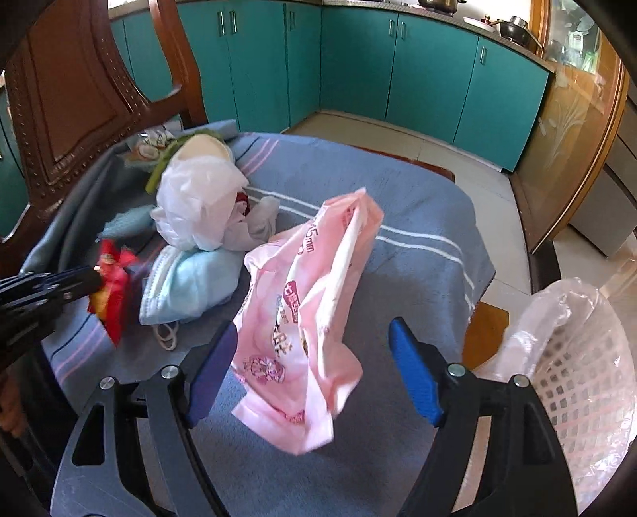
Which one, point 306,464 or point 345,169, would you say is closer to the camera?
point 306,464

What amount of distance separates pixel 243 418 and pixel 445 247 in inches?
7.25

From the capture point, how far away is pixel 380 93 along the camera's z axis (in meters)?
1.12

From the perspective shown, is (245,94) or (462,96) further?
(462,96)

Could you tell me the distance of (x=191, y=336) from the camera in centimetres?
14.5

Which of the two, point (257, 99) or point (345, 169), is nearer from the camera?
point (345, 169)

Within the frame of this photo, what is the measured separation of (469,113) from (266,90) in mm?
1042

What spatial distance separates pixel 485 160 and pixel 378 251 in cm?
143.5

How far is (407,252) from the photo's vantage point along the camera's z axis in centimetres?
17.8

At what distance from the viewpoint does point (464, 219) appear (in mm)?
201

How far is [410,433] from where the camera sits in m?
0.10

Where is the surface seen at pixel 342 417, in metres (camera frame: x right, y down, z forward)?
(0.015, 0.087, 0.113)

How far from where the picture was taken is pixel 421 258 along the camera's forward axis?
0.566 ft

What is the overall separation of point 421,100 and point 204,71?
3.559ft

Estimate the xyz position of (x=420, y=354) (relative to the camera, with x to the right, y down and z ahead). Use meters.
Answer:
(0.039, 0.036, 0.081)

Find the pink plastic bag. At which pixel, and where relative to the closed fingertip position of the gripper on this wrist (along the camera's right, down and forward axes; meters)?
[311,302], offset (-0.003, -0.018, -0.029)

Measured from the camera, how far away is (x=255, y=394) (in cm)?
10.8

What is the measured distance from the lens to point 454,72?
0.82m
